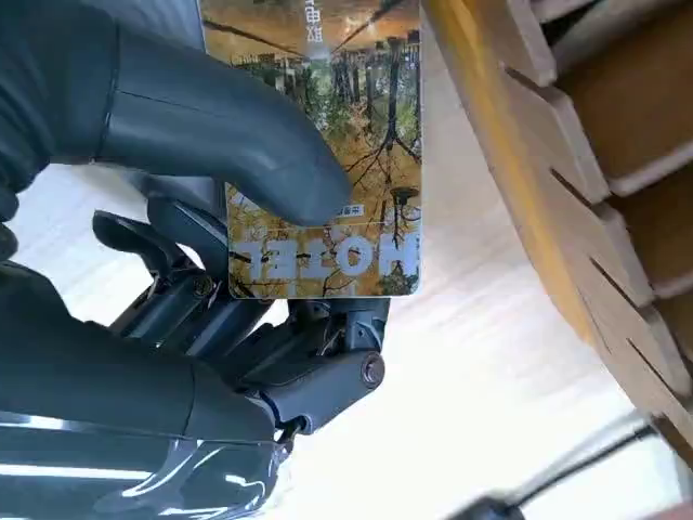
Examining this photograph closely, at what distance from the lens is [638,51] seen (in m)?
0.12

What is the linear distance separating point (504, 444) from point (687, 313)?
0.824 ft

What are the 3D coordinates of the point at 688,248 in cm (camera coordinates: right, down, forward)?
(8.0, -0.3, 11.0)

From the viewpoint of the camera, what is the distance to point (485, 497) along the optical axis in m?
0.38

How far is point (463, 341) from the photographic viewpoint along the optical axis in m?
0.26

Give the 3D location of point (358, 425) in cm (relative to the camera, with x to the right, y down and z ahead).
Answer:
(0.7, 10.2, 28.7)

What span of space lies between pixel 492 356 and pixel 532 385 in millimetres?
46

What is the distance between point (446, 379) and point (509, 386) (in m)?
0.05

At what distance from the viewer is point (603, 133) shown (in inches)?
4.29

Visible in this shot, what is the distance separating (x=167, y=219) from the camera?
0.15m

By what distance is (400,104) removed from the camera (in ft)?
0.39

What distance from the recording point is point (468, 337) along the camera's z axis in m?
0.26

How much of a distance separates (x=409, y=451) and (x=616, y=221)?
25.1 cm

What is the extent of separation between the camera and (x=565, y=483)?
1.272 feet

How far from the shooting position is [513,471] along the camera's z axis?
1.182 ft

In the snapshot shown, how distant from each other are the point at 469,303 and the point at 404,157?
0.14 metres

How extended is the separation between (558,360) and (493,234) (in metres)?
0.12

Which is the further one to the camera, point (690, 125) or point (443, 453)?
point (443, 453)

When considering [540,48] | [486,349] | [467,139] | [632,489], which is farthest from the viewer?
[632,489]

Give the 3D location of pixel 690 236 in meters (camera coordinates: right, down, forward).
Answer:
(0.082, -0.006, 0.112)

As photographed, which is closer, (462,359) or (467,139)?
(467,139)

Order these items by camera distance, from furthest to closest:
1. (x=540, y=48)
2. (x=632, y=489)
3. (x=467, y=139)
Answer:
(x=632, y=489), (x=467, y=139), (x=540, y=48)

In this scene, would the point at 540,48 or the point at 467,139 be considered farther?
the point at 467,139
